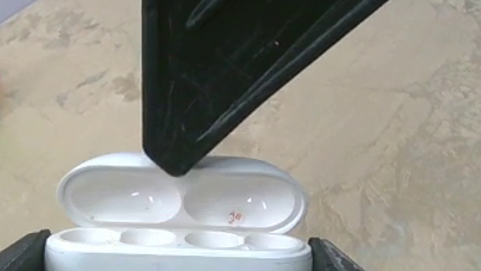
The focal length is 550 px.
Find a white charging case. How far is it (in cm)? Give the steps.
Pixel: (187, 259)
Opposite edges: (47, 243), (310, 253)
Apparent size = √((310 - 47)² + (253 - 243)²) = 263 px
Physical size ≈ 6.3 cm
Depth = focal length × physical size / apparent size = 550 × 6.3 / 263 = 13.2 cm
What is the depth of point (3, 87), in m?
0.627
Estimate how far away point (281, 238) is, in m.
0.136
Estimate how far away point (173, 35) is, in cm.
12.0
